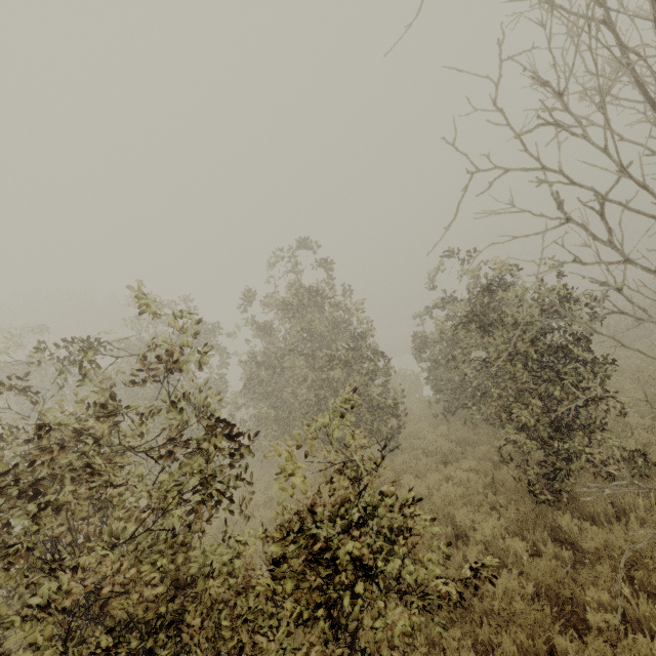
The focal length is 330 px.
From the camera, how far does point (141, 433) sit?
3.00 m

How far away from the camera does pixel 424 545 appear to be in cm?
564

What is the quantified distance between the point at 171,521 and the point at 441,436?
9649 millimetres

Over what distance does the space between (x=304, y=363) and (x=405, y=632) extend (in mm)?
8080

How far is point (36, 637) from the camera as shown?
185 centimetres

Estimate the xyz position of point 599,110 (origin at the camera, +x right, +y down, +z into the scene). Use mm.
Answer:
(2990, -2402, 3617)

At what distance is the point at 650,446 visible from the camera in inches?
264

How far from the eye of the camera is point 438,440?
9.67 m

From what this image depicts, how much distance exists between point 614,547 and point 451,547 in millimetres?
2286

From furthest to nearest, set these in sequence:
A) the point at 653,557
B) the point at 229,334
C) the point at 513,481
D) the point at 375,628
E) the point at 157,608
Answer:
the point at 229,334 > the point at 513,481 > the point at 653,557 > the point at 375,628 > the point at 157,608

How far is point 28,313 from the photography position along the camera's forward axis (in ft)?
103

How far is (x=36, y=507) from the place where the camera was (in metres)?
2.26

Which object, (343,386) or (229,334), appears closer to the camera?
(343,386)

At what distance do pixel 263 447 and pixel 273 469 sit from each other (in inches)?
35.8

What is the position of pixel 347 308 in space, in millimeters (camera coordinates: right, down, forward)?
(605, -605, 9922)

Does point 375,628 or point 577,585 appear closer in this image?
point 375,628

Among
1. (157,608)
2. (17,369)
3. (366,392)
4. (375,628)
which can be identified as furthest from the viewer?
(17,369)

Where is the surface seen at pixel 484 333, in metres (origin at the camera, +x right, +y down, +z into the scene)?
(3.15, 0.11, 6.61)

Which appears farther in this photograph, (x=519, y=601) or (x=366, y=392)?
(x=366, y=392)

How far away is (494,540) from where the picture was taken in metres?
5.41

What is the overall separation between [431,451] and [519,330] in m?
5.90

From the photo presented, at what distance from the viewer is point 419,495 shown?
24.1ft
